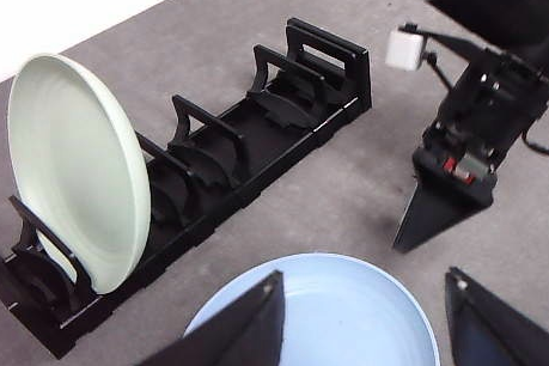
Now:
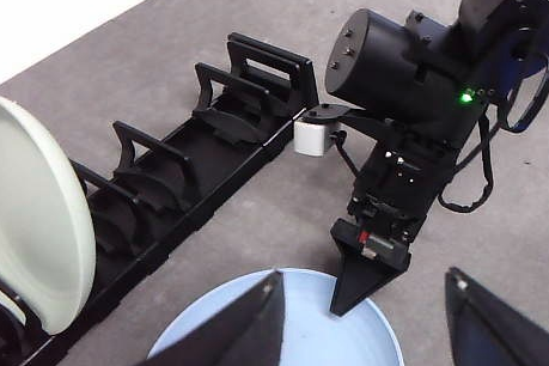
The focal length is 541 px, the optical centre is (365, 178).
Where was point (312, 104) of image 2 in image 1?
[364, 95]
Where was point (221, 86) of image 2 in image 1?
[277, 69]
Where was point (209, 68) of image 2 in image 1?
[267, 50]
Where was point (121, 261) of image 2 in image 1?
[170, 230]
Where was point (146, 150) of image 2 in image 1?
[201, 125]
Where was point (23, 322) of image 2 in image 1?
[73, 279]
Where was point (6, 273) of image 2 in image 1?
[61, 231]
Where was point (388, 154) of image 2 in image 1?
moved
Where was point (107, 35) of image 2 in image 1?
[168, 11]
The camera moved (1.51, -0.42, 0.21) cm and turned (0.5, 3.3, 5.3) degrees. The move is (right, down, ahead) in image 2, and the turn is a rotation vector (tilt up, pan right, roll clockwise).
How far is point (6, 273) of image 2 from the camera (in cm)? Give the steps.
In image 1: (61, 231)
Lens distortion: small
Without the rotation = (61, 231) rotated by (-0.5, -3.3, -5.3) degrees = (25, 268)
Disparity in x = 25 − 6 = 19 px
Pixels from centre = 25 − 365 = -340 px
Depth = (focal length × move right − pixels from centre × move ahead) / disparity = (541 × 1.51 − (-340) × 0.21) / 19 = (816.91 − (-71.4)) / 19 = 888.31 / 19 = 46.8 cm
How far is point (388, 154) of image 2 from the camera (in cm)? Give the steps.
In image 1: it moved, so can't triangulate
Estimated depth ≈ 38.2 cm
